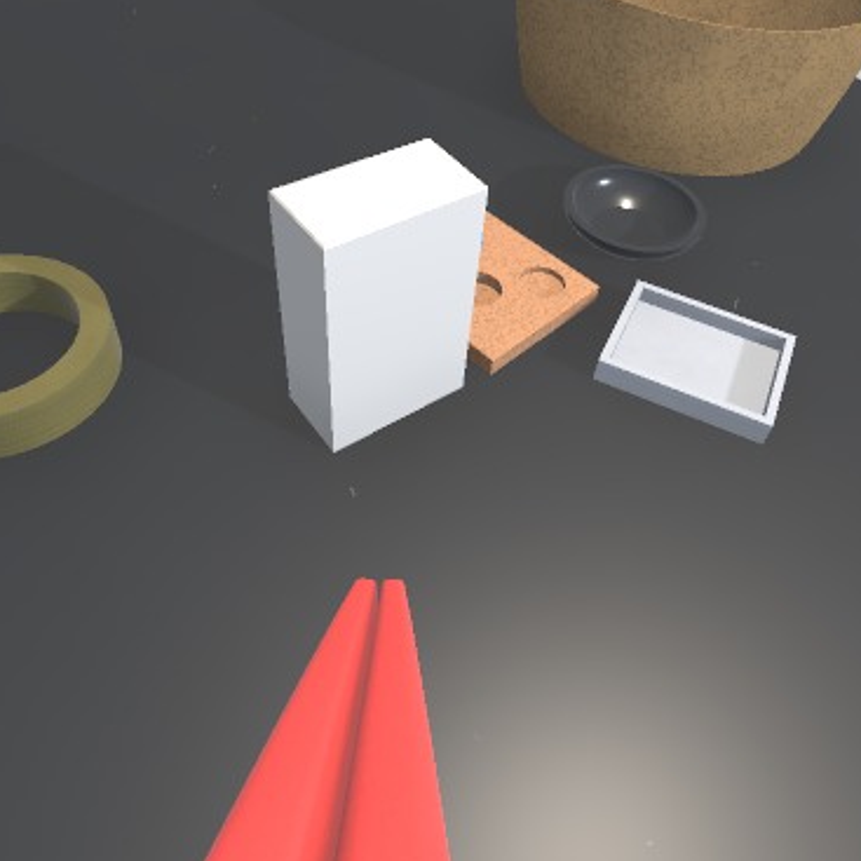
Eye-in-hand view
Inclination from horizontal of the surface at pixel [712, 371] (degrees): 0 deg
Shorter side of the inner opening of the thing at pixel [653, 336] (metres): 0.057 m
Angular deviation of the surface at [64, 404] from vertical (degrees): 1 deg
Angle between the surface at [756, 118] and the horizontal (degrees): 80 deg
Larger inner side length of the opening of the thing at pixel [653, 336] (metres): 0.075 m
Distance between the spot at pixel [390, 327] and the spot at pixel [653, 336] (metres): 0.154 m
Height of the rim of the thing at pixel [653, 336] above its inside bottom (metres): 0.009 m
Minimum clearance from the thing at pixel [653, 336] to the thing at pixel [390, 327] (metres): 0.064 m
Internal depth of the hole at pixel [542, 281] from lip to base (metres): 0.004 m
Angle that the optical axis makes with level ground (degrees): 52 deg
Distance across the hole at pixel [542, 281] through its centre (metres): 0.024 m
